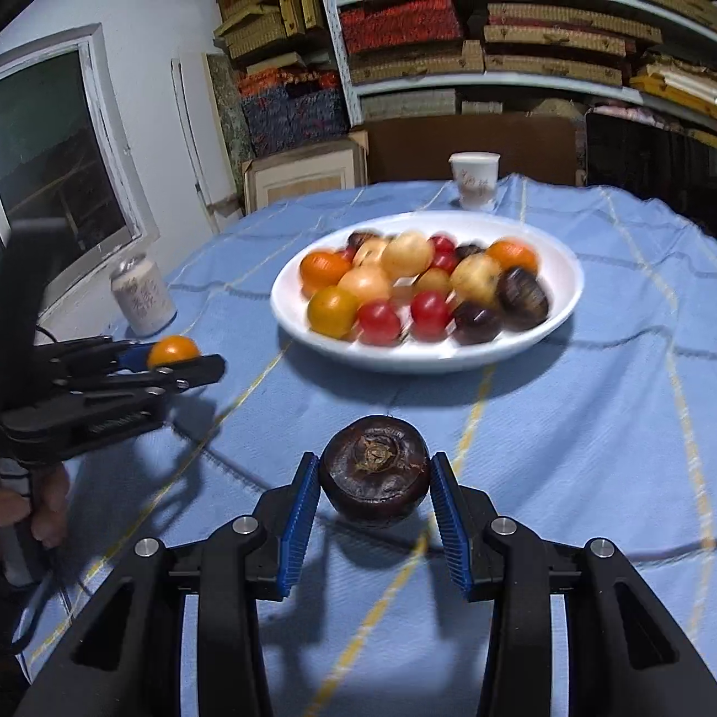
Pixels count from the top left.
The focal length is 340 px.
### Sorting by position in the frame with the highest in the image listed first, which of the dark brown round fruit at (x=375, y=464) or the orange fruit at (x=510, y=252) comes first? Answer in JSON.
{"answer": "the orange fruit"}

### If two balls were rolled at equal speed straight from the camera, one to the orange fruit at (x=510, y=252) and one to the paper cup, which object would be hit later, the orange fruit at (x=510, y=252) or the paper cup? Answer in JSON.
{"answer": "the paper cup"}

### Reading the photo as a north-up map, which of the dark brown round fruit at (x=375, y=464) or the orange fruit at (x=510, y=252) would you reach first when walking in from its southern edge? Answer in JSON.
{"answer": "the dark brown round fruit"}

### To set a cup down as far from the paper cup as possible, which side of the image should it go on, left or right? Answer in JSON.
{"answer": "left"}

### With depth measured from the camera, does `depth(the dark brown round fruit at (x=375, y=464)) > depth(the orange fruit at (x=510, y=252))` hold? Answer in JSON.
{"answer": "no"}

